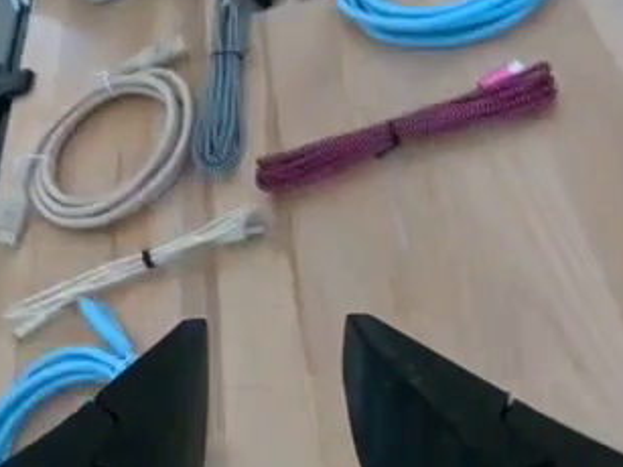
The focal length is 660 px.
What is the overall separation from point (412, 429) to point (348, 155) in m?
0.312

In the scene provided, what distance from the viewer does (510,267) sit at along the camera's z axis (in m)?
0.331

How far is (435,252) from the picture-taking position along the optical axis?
34.7 cm

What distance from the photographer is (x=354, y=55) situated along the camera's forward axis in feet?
1.432

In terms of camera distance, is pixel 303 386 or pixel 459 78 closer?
pixel 303 386

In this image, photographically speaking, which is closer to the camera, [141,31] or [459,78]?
[459,78]

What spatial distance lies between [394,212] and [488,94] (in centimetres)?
8.1

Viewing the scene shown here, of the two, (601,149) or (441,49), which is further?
(441,49)

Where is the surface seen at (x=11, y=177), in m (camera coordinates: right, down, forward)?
(-0.233, -0.043, 0.481)

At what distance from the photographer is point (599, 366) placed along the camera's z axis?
0.974 feet

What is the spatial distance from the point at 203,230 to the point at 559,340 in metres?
0.194

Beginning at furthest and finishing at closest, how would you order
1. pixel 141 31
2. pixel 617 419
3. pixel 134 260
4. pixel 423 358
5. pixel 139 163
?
1. pixel 141 31
2. pixel 139 163
3. pixel 134 260
4. pixel 617 419
5. pixel 423 358

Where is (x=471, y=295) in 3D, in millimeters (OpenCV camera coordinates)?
(75, 30, 329)

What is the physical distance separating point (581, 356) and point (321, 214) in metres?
0.148

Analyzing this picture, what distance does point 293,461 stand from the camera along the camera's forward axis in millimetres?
311

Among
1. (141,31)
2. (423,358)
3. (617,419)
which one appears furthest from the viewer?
(141,31)

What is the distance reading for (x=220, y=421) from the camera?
331 mm

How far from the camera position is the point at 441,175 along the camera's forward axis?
36.9 cm

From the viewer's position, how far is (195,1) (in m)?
0.523

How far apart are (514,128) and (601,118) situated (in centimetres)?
4.1

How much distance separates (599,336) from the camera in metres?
0.304

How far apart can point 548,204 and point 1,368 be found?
0.328 metres

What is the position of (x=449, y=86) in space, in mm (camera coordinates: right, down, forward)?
(79, -86, 400)
